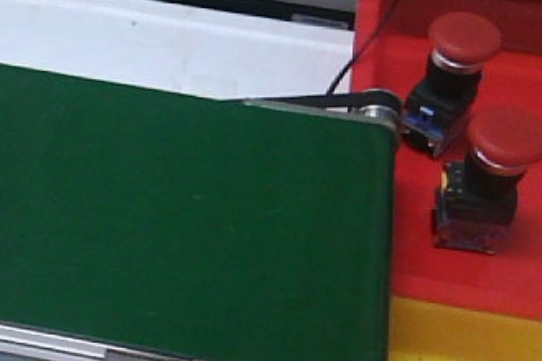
Can the hand, opened 0.6 inches, get around the red button at (465, 37)?
1. Yes
2. No

2

